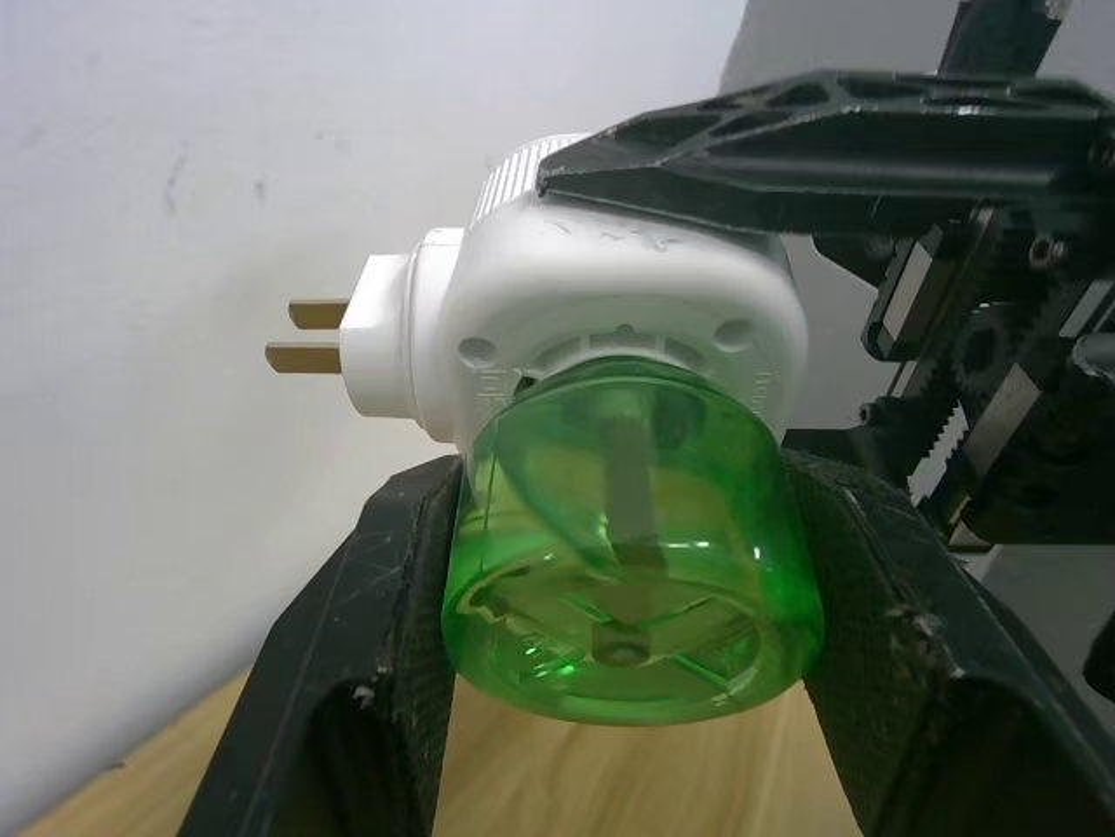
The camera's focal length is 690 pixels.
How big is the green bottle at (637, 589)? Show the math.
Real size ~ 4.3 cm
Endpoints: (617, 722), (671, 367)
Size in pixels = sqrt((671 - 617)**2 + (722 - 367)**2) = 359 px
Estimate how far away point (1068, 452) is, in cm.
10.1
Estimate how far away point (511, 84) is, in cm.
32.6
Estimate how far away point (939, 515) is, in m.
0.122
